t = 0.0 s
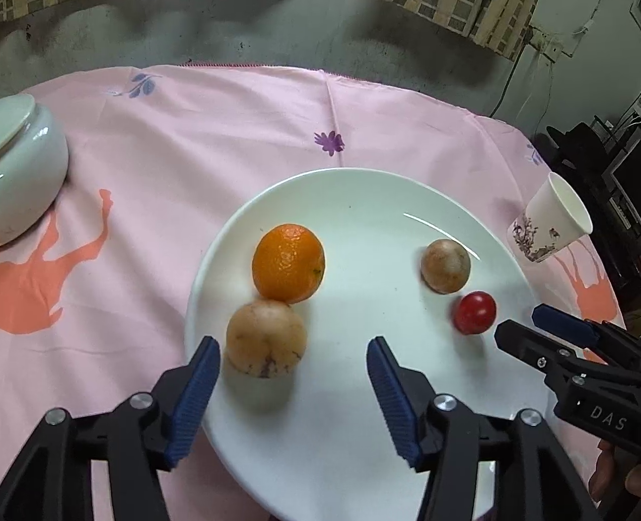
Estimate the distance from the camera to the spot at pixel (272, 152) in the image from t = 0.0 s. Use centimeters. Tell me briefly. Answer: Depth: 25.7 centimetres.
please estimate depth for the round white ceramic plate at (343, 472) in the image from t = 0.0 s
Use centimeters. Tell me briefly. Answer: Maybe 14.2 centimetres.
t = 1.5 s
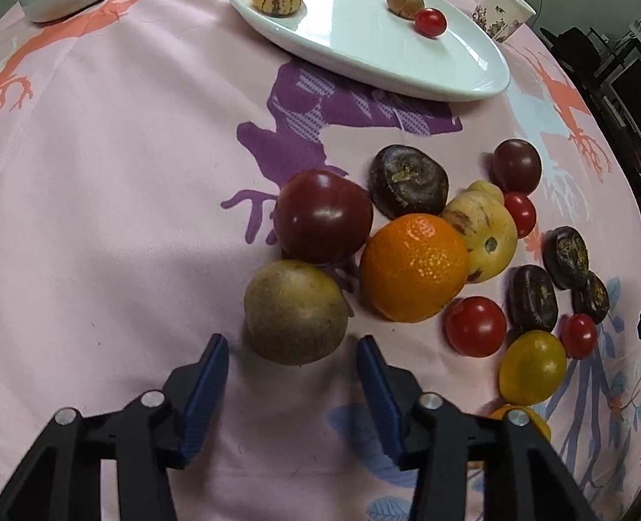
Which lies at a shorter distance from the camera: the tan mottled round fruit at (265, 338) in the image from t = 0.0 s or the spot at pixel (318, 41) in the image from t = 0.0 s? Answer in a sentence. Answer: The nearer one is the tan mottled round fruit at (265, 338) in the image from t = 0.0 s.
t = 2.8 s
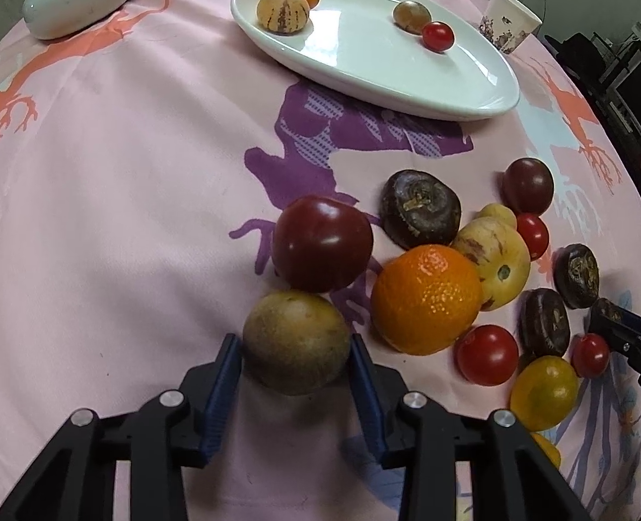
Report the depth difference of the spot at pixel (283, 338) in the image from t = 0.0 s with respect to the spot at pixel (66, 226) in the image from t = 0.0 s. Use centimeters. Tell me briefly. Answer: -3.2 centimetres.
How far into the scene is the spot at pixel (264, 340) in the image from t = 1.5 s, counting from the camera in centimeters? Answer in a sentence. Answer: I'd say 10.7 centimetres.
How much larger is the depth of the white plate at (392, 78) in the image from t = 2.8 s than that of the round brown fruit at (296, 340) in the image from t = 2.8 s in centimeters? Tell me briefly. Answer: About 10.0 centimetres.
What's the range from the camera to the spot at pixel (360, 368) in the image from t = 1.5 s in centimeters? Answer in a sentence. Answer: I'd estimate 11.8 centimetres.
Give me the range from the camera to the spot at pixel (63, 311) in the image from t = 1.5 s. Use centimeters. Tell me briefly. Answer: About 10.4 centimetres.
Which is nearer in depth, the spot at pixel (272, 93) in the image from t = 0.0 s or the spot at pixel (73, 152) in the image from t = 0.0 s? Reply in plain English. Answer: The spot at pixel (73, 152) in the image from t = 0.0 s, it seems.
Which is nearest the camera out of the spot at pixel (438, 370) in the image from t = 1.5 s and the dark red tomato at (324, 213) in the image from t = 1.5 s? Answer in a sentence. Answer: It looks like the dark red tomato at (324, 213) in the image from t = 1.5 s is nearer.
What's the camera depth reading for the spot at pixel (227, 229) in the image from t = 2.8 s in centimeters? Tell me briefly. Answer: Somewhere near 13.9 centimetres.
